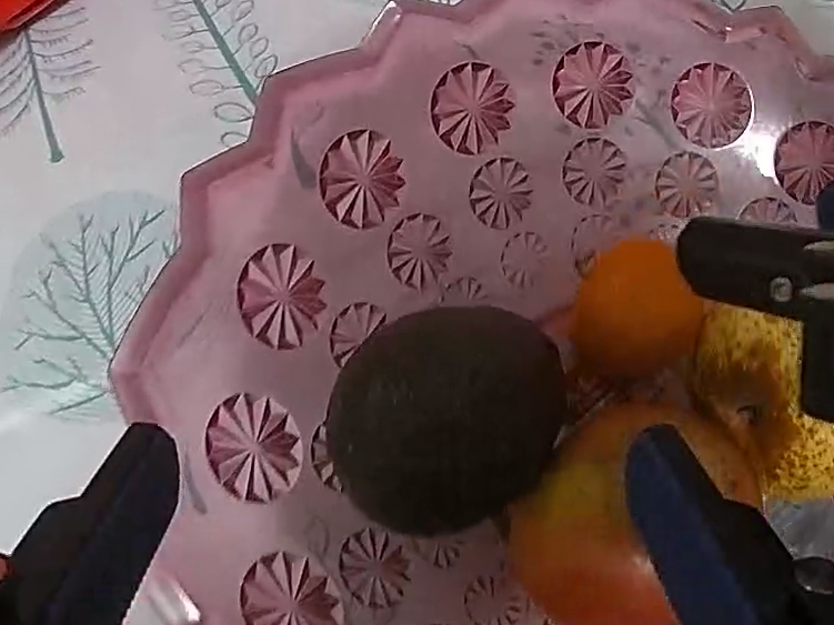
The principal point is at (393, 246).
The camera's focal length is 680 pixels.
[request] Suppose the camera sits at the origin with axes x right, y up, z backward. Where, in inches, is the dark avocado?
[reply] [0.5, -1.4, -6.2]
